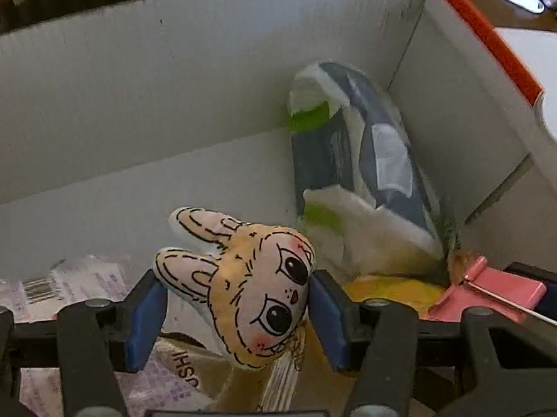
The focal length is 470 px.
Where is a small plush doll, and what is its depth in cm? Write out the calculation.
Pixel: (250, 289)
Endpoints: (218, 337), (243, 223)
Apparent span = √((243 − 218)² + (337 − 223)²) = 117 px
Real span ≈ 3.7 cm
Distance from the camera = focal length × real span / apparent span = 470 × 3.7 / 117 = 14.9 cm
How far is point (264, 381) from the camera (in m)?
0.185
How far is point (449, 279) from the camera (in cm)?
19.4
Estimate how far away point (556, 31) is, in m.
1.668
